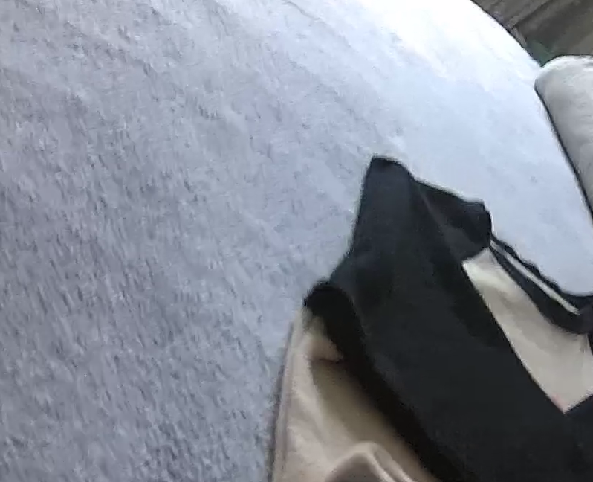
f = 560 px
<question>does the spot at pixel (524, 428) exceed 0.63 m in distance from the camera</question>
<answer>no</answer>
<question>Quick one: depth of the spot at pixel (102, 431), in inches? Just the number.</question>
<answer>5.7</answer>
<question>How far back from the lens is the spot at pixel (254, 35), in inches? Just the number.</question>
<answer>14.4</answer>
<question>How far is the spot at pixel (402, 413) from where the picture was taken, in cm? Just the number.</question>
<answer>20.4</answer>
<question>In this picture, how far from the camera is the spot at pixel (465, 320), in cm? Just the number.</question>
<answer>28.6</answer>
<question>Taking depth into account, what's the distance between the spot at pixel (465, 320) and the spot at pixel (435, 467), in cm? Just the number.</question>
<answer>10.4</answer>
